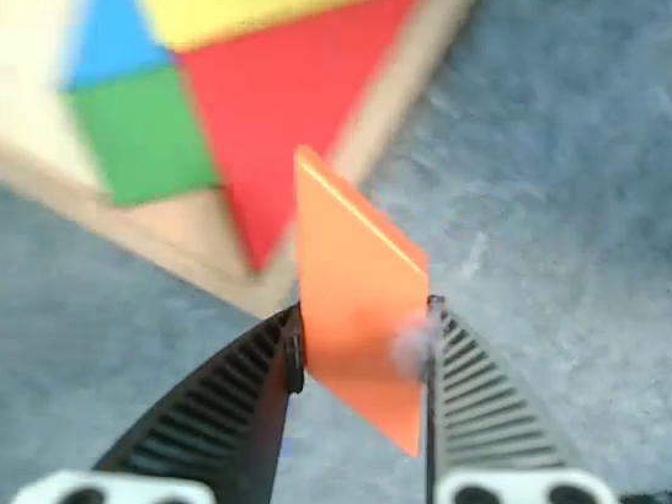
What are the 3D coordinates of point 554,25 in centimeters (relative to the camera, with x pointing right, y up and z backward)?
(5.8, 6.0, -14.6)

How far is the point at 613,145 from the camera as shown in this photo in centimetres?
15.9

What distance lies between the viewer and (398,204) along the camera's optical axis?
172 millimetres

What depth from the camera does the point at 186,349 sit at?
20.1 centimetres

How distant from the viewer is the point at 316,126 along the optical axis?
6.02 inches

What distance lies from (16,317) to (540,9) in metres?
0.197

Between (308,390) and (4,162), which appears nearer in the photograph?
(4,162)

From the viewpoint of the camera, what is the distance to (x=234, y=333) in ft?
0.647

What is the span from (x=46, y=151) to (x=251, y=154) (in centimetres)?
6.6

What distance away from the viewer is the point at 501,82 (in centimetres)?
15.4

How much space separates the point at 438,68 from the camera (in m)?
0.153

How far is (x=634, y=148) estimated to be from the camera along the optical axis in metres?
0.159

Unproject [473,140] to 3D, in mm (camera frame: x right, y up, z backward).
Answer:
(40, 32, -162)

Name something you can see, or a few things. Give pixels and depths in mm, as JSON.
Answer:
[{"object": "tray", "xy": [437, 38], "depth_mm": 142}]

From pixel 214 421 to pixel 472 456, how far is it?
4.2 centimetres

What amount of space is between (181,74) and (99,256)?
2.88 inches

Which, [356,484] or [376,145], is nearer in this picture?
[376,145]

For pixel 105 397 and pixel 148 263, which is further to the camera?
pixel 105 397
